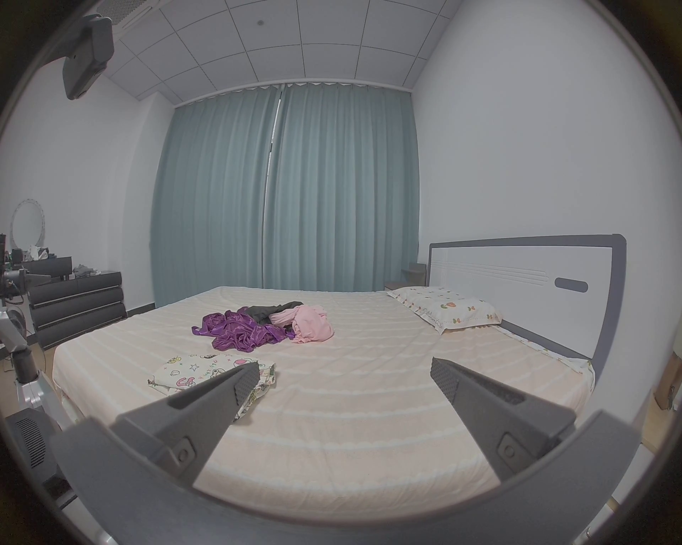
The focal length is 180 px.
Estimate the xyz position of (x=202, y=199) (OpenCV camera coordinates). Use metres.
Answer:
(-1.565, -0.832, 1.686)

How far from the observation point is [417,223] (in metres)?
1.85

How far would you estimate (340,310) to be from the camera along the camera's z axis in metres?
1.06

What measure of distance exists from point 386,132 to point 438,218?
1177 mm

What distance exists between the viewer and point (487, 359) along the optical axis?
48.2 centimetres

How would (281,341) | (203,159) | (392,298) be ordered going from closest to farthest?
1. (281,341)
2. (392,298)
3. (203,159)

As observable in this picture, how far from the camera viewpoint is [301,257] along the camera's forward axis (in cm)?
183.1

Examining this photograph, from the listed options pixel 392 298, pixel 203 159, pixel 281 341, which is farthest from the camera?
pixel 203 159

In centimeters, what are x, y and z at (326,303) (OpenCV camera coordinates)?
(-9.4, 20.4, 120.2)

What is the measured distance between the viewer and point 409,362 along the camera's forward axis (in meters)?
0.53

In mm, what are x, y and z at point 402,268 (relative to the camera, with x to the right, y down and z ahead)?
(673, -50, 1957)

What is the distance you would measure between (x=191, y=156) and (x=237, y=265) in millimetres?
1536

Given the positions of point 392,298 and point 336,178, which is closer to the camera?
point 392,298

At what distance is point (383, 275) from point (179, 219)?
2467mm

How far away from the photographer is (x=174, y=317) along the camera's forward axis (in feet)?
2.41

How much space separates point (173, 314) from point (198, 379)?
0.72 metres

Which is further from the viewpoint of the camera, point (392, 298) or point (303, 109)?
point (303, 109)

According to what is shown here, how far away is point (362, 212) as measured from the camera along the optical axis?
182.1 cm

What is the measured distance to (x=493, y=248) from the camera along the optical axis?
0.85 meters

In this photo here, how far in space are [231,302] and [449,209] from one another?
5.702 ft

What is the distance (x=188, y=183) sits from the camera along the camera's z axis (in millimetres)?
1650

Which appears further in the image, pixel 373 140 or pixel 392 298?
pixel 373 140

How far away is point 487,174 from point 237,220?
85.72 inches
